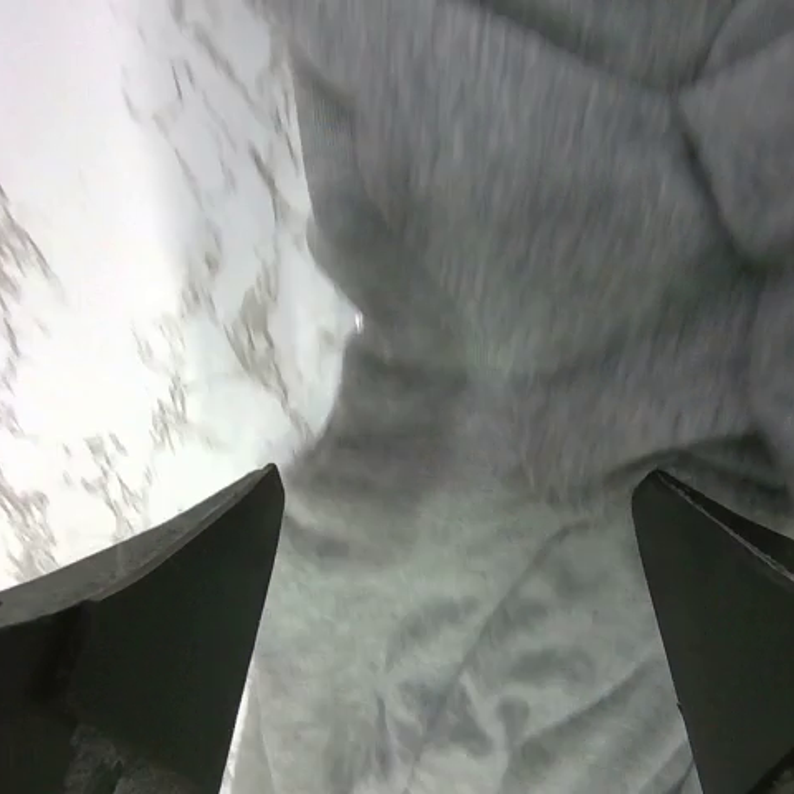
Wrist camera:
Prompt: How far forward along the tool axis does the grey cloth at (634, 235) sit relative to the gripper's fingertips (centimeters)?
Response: 3.2 centimeters

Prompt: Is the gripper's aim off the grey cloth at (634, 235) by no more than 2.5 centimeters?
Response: no

